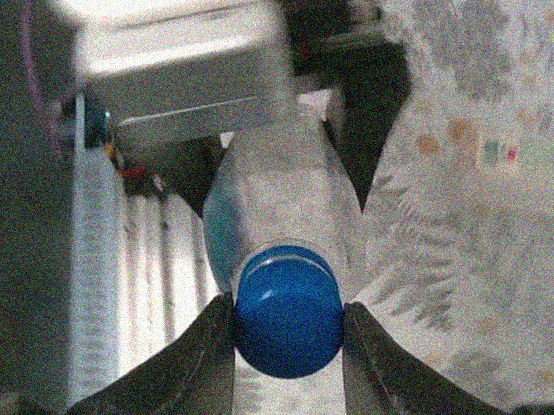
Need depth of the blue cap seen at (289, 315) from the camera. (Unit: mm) approx. 126 millimeters
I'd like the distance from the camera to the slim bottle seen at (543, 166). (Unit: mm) approx. 443 millimeters
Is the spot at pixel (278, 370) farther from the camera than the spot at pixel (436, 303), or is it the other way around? the spot at pixel (436, 303)
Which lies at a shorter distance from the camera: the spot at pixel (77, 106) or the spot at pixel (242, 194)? the spot at pixel (242, 194)
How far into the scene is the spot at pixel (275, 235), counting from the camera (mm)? approx. 169 millimeters
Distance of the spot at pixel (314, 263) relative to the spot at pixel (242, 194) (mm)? approx. 41 millimeters
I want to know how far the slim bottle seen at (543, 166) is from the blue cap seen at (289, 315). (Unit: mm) approx. 390 millimeters
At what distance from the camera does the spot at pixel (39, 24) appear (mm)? approx. 626 millimeters
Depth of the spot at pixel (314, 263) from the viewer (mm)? approx. 151 millimeters
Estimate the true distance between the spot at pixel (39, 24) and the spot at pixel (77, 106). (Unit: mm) approx. 128 millimeters
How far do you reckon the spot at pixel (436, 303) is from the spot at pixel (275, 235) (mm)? approx. 332 millimeters
